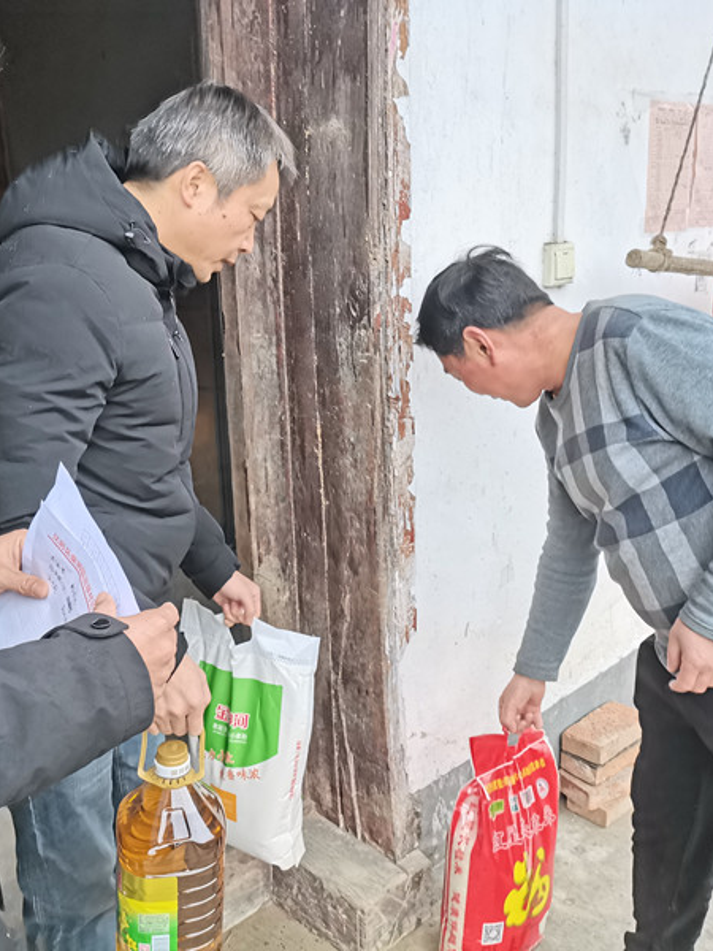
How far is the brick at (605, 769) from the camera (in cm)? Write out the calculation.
Opposite edges: (559, 763), (636, 755)
Physical size ≈ 20.6 cm
Apparent size = √((636 - 559)² + (763 - 755)²) = 77 px
Focal length ≈ 950 px
Distance from the camera = focal length · physical size / apparent size = 950 · 20.6 / 77 = 254.2 cm
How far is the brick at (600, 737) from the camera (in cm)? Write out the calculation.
Opposite edges: (561, 751), (633, 707)
Physical size ≈ 22.5 cm
Apparent size = √((633 - 561)² + (751 - 707)²) = 84 px
Distance from the camera = focal length · physical size / apparent size = 950 · 22.5 / 84 = 254.5 cm
